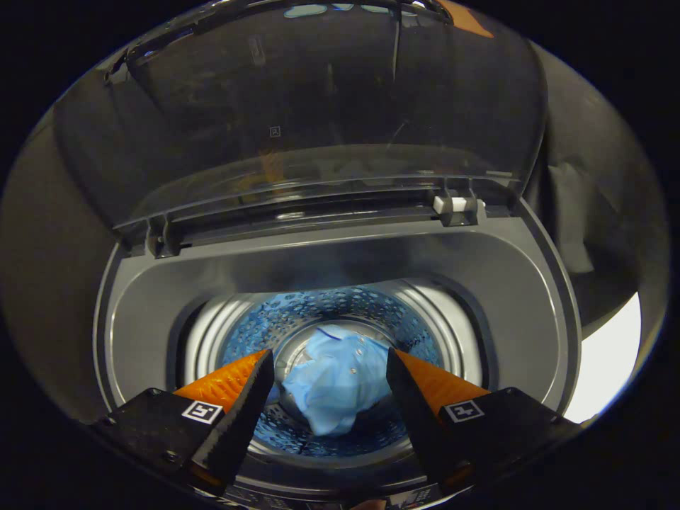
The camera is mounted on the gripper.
Which is nearest the camera out of the washing machine drum at (x=329, y=315) and the surface at (x=221, y=407)?
a. the washing machine drum at (x=329, y=315) b. the surface at (x=221, y=407)
b
Tell me the distance between the washing machine drum at (x=329, y=315) and the surface at (x=172, y=123).
a. 22 mm b. 220 mm c. 47 mm d. 102 mm
b
Is the surface at (x=326, y=312) or is the surface at (x=261, y=144) the farther one from the camera?
a. the surface at (x=326, y=312) b. the surface at (x=261, y=144)
a
Distance between the surface at (x=533, y=262) and the surface at (x=221, y=407) please
a. 197 mm b. 361 mm
a
Depth reading at the surface at (x=172, y=123)?
a. 99 mm b. 20 mm c. 58 mm d. 34 mm
a
the depth at the surface at (x=428, y=373)?
a. 50 mm b. 73 mm c. 154 mm d. 106 mm
d
Give me the depth of the surface at (x=213, y=384).
a. 53 mm b. 88 mm
b
